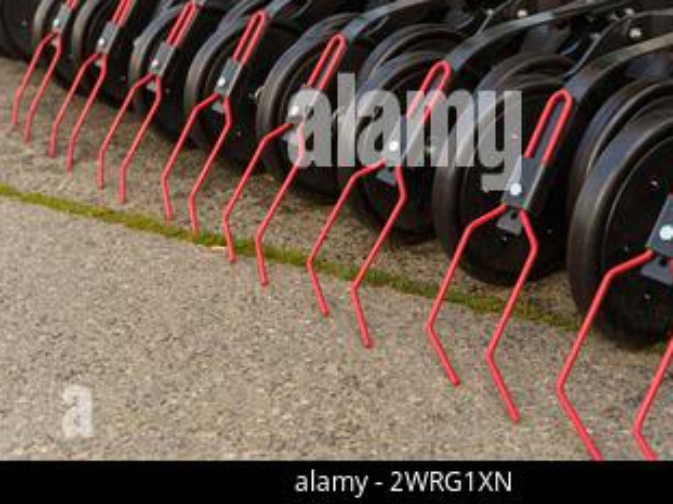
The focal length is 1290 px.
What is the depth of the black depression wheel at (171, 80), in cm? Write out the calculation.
Opposite edges: (210, 5), (162, 134)
True size: about 41.2 cm
Size in the image = sqrt((210 - 162)^2 + (134 - 5)^2) = 138 px
Distance from the camera = focal length * true size / size in the image = 1290 * 41.2 / 138 = 385.1 cm
